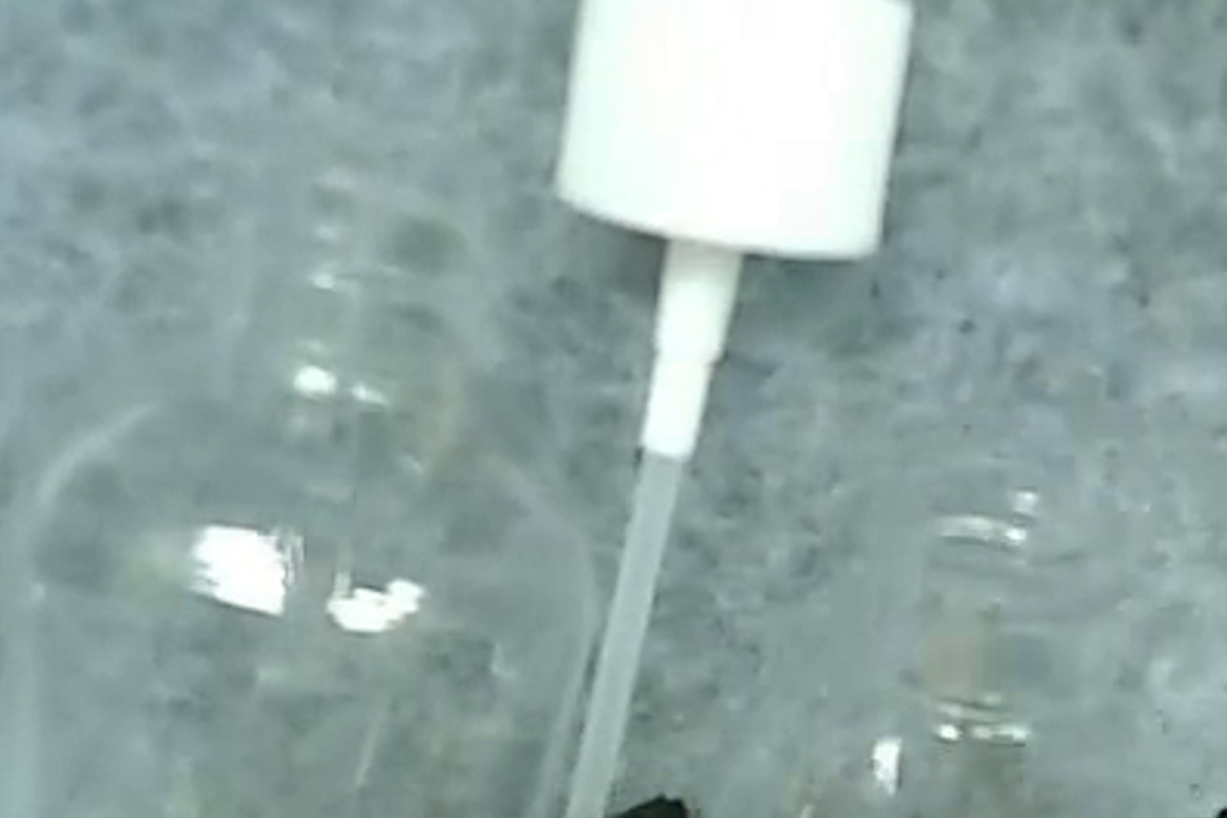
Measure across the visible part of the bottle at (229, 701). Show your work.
Actual size ≈ 5.5 cm
Endpoints: (8, 700), (575, 705)
Size in pixels = √((575 − 8)² + (705 − 700)²) = 567 px
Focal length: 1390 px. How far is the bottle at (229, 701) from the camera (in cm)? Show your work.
Distance from the camera = focal length × actual size ÷ size in pixels = 1390 × 5.5 ÷ 567 = 13.5 cm
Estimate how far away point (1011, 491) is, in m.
0.123
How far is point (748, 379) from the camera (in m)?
0.118
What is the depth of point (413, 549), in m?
0.127
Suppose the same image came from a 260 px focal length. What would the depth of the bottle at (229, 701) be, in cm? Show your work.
Distance from the camera = focal length × actual size ÷ size in pixels = 260 × 5.5 ÷ 567 = 2.5 cm
